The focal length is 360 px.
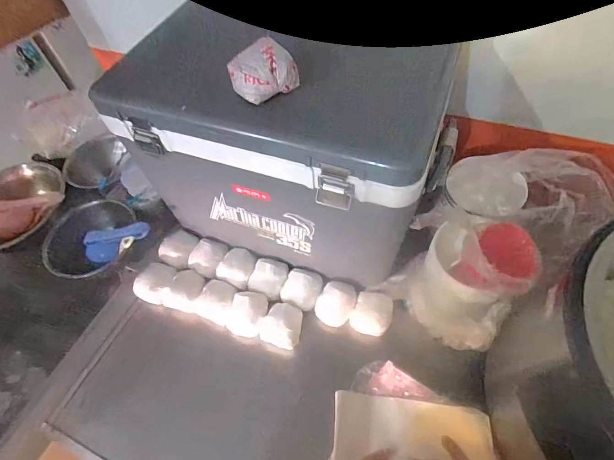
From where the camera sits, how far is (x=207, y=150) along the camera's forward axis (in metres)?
0.535

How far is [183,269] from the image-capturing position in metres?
0.748

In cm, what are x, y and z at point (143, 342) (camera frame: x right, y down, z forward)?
(-32.4, 22.3, 70.4)

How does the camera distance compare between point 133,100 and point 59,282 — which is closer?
point 133,100

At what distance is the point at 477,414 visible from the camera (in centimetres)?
54.4

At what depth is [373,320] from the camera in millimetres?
651

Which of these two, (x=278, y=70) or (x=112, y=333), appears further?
(x=112, y=333)

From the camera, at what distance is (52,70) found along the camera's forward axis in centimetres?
194.0

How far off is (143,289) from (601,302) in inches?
30.14

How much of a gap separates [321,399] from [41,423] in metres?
0.486

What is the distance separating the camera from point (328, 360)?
681 mm

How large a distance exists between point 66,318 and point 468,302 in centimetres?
90.1

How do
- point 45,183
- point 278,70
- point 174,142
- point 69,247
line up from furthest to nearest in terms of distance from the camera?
point 45,183 > point 69,247 > point 174,142 > point 278,70

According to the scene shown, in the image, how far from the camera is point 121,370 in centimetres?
67.6

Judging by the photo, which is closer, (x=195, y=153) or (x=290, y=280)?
(x=195, y=153)

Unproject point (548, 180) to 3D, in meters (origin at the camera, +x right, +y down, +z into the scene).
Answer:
(0.390, -0.080, 0.575)

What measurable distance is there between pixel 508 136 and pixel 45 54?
2244 mm

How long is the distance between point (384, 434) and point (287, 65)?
56.6 cm

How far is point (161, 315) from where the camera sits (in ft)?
2.400

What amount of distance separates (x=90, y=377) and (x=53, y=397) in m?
0.061

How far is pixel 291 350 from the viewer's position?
66.6 centimetres

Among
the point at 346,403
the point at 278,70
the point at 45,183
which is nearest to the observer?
the point at 278,70

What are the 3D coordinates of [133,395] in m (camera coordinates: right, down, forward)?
(-0.320, 0.306, 0.657)
